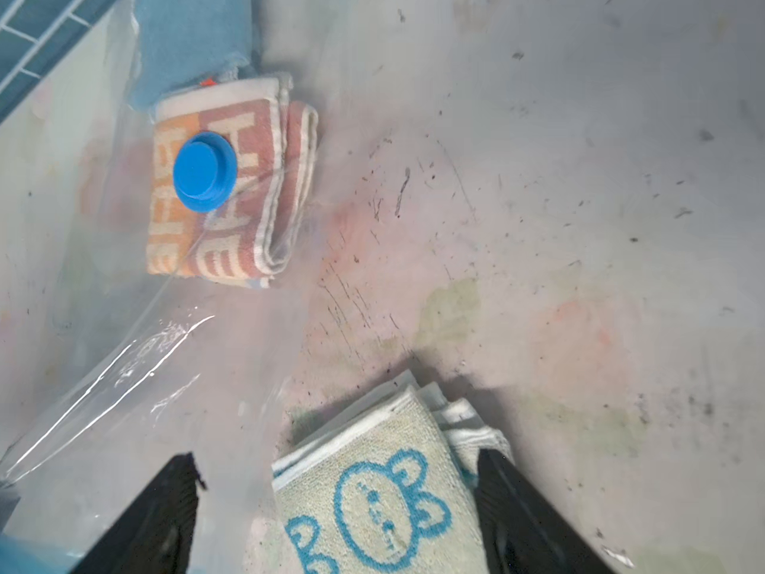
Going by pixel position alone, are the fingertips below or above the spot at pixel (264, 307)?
below
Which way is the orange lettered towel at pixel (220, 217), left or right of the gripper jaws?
left
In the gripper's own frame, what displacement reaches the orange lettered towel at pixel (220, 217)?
left 3.0 in, down 1.0 in, forward 7.9 in
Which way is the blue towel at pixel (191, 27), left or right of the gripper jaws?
left
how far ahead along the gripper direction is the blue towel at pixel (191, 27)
11.8 in
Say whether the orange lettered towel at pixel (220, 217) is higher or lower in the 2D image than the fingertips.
higher
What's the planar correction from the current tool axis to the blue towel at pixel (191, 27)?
left 4.4 in, up 3.4 in
